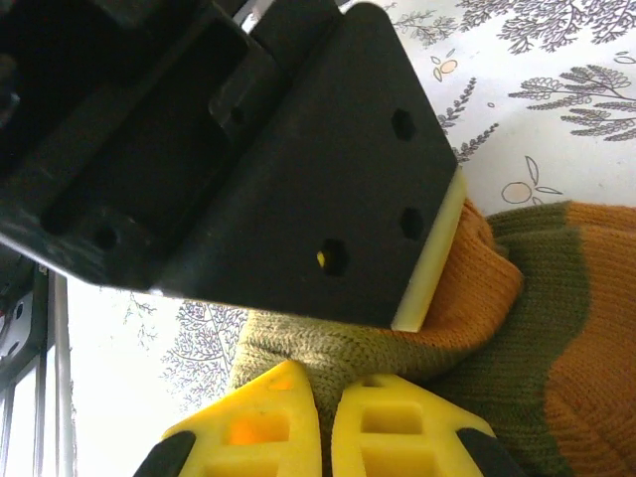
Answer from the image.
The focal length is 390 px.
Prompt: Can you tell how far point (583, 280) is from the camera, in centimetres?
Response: Maybe 9.1 cm.

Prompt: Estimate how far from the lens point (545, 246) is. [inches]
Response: The depth is 3.8 in.

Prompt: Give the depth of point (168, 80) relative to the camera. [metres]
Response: Looks like 0.047 m.

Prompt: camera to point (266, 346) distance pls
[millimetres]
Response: That's 96 mm.

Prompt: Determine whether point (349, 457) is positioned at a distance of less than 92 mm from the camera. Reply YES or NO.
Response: YES

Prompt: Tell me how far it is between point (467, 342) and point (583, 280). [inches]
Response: My estimate is 1.2 in.

